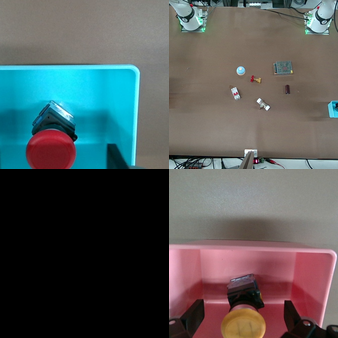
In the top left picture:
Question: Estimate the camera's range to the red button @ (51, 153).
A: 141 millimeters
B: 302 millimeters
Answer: A

